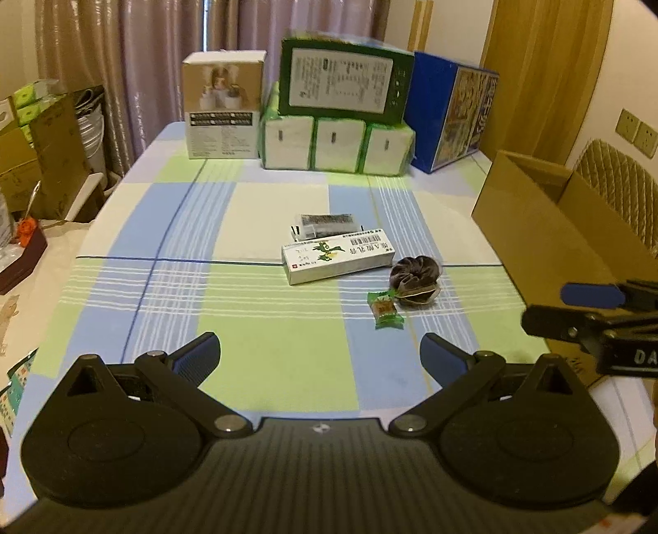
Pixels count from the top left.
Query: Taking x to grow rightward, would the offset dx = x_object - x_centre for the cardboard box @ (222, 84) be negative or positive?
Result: negative
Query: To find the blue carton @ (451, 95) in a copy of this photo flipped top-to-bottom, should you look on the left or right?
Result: right
